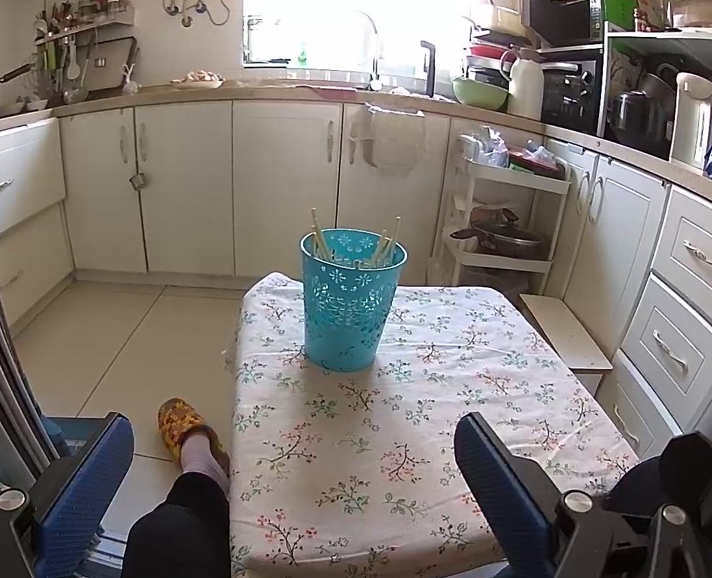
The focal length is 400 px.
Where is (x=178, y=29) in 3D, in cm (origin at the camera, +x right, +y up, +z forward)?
(-77.8, 124.9, 145.8)

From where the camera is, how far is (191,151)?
49.46 inches

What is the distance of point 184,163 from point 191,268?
1.396ft

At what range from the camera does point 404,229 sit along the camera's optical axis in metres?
1.440

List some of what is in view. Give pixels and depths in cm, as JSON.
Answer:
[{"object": "teal perforated bin", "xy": [353, 305], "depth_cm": 47.1}]

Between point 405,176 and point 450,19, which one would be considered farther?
point 450,19

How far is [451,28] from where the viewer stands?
1591 mm

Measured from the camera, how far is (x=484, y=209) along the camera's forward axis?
51.09 inches

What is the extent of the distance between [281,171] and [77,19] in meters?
1.387

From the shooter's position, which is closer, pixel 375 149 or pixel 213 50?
pixel 375 149

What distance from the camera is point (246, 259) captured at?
1467 mm

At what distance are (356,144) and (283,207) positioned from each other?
34.1 cm

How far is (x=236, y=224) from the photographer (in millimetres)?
1399

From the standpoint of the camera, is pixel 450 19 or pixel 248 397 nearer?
pixel 248 397

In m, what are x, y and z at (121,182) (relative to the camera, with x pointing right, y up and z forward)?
(-0.861, 0.414, 1.272)

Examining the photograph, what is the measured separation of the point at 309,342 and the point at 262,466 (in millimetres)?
199

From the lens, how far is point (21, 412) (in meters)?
0.386

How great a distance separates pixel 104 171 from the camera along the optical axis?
124.2 cm
